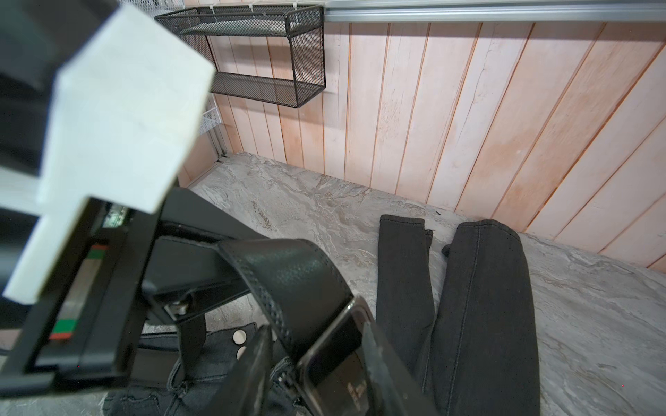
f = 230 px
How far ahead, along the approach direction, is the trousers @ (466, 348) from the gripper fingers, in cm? 16.2
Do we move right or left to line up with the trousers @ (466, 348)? right
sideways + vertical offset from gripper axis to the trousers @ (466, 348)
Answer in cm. 21.9 to the right, 25.0 down
